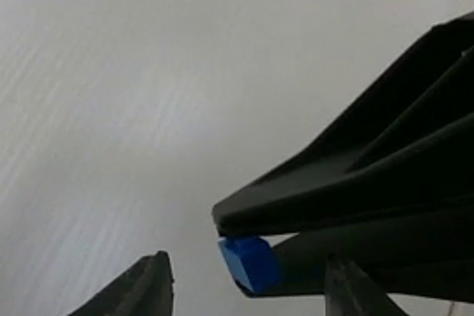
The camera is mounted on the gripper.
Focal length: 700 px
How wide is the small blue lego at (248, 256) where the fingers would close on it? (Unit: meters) I'd say 0.011 m.
